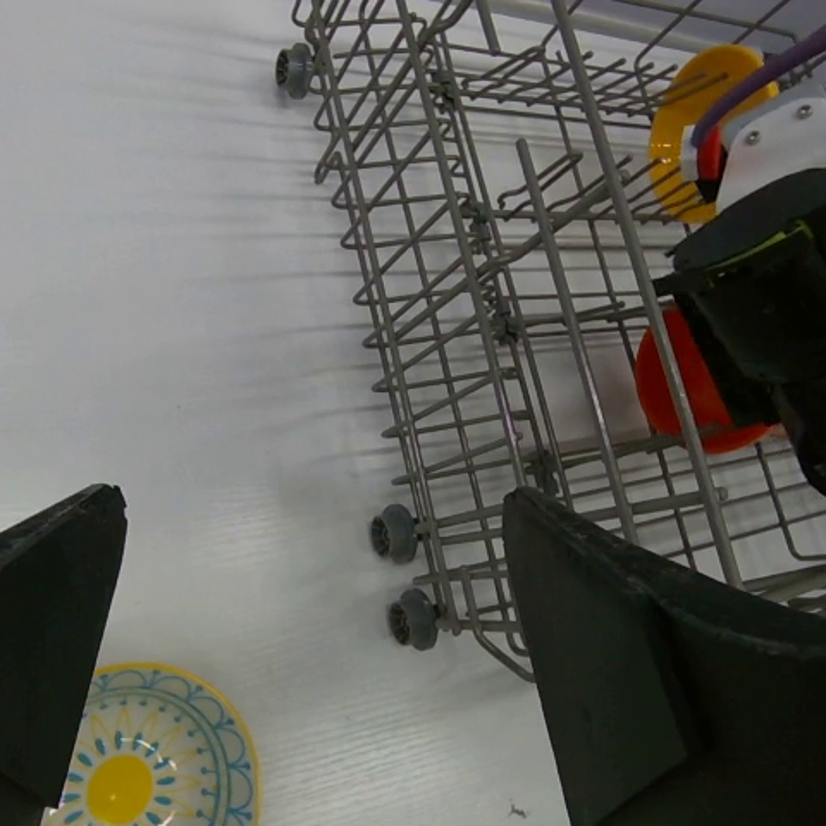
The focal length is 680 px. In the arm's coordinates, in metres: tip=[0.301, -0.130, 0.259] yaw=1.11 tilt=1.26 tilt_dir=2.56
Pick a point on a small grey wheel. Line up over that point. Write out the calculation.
Small grey wheel: at (393, 529)
Where the gripper would land: (165, 595)
Gap right in the picture ≈ 0.122 m
Gap up in the picture ≈ 0.039 m
Picture right, in the arm's axes = (cos(yaw), sin(yaw)) = (cos(1.11), sin(1.11)) = (0.445, 0.896)
Picture up, in the arm's axes = (-sin(yaw), cos(yaw)) = (-0.896, 0.445)
Move = gap right * picture right + gap up * picture up = 0.122 * (0.445, 0.896) + 0.039 * (-0.896, 0.445) = (0.019, 0.127) m
Target = tip + move = (0.301, -0.130) + (0.019, 0.127) = (0.320, -0.003) m
Distance to move = sqrt(0.019^2 + 0.127^2) = 0.128 m
Lined up already (within 0.02 m)? 0.128 >= 0.02, so no
